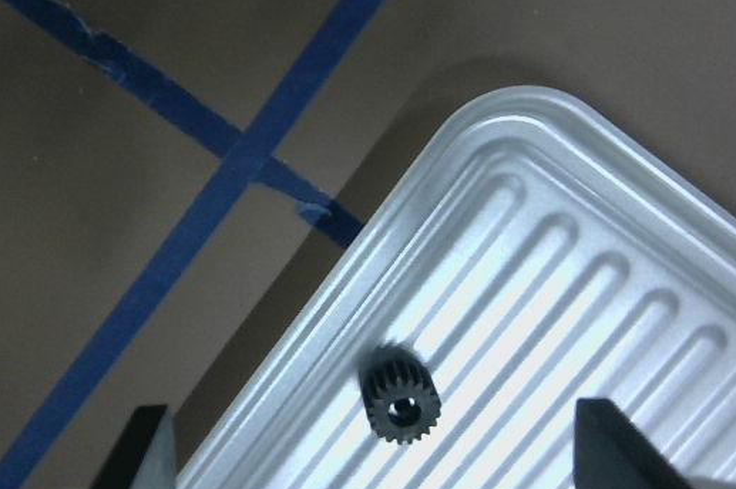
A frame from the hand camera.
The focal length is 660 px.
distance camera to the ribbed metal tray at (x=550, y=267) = 19.2 cm
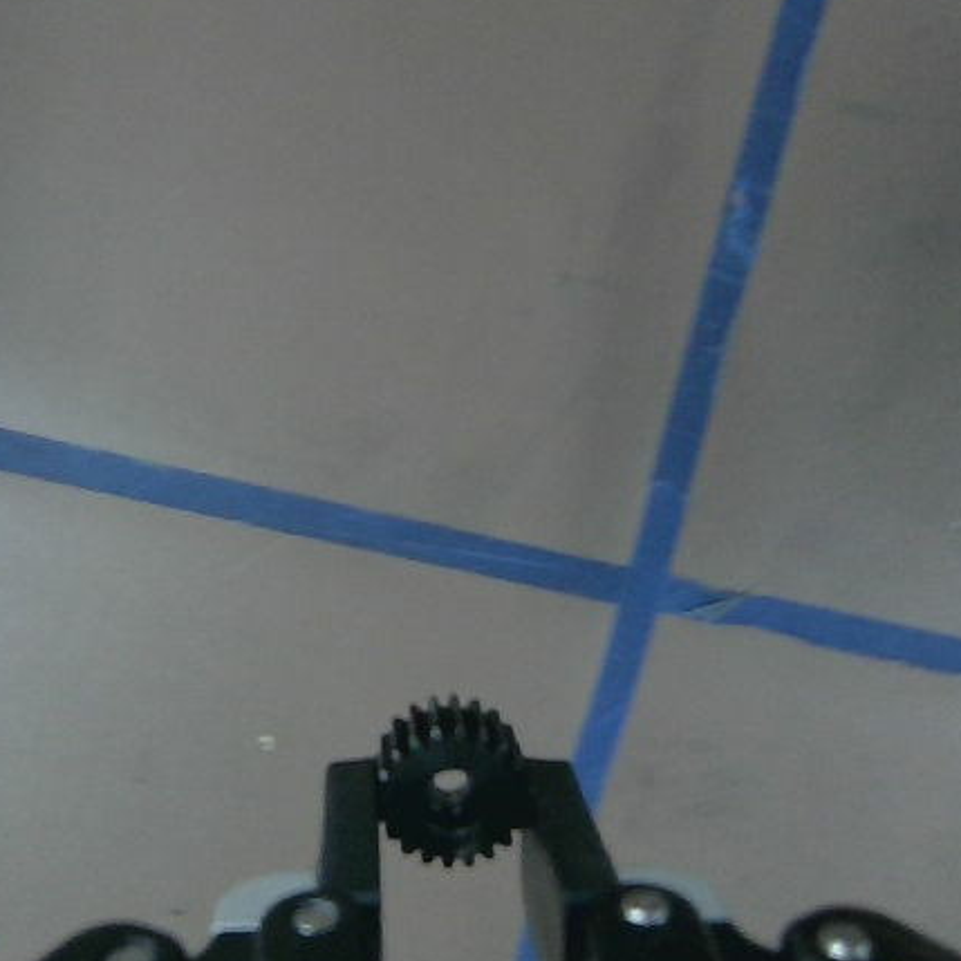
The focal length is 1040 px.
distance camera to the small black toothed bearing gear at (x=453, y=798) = 14.3 cm
